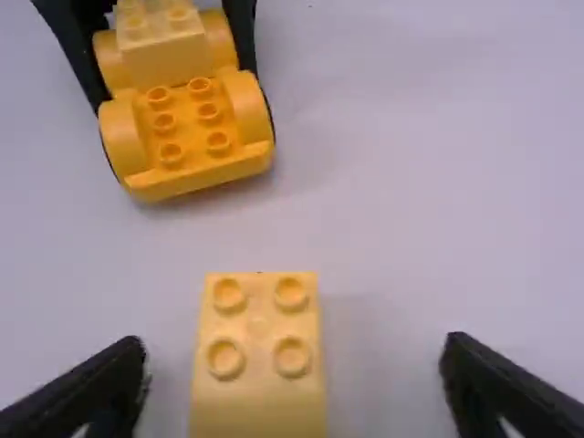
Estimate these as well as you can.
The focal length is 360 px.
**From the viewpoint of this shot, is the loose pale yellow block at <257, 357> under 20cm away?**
Yes

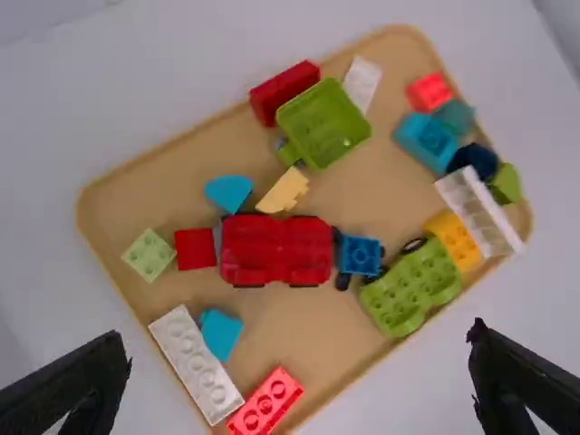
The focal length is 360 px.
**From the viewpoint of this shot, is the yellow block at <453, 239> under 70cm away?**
Yes

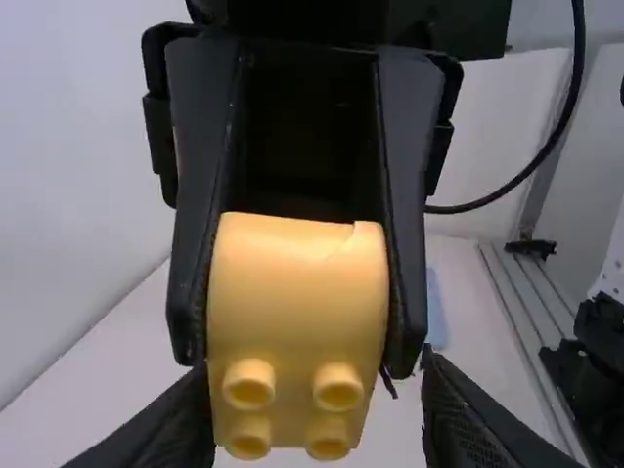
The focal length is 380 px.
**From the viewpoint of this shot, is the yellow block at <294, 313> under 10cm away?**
Yes

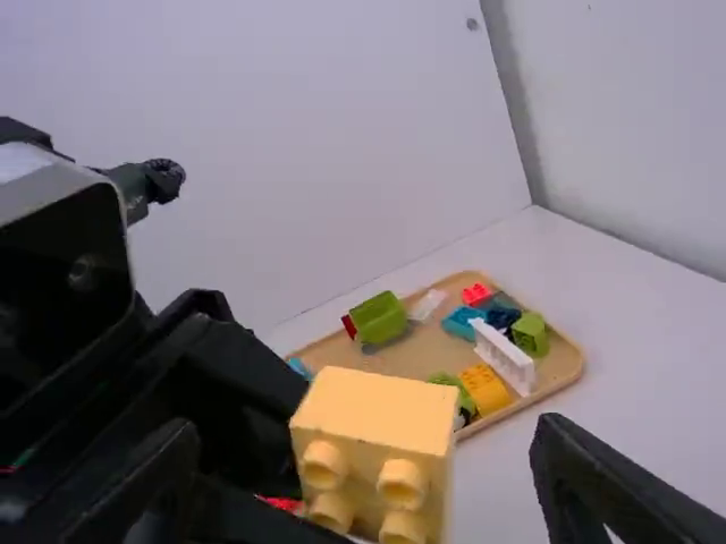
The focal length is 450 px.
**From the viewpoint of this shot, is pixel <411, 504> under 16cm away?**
Yes

